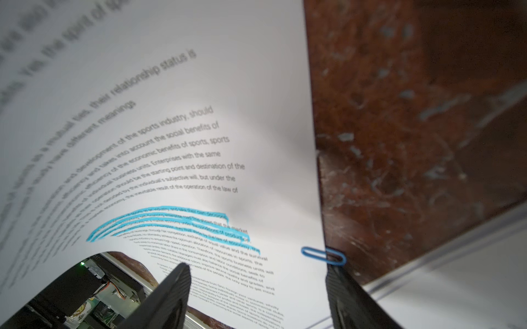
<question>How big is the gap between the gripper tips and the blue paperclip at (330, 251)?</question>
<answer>1.5 inches</answer>
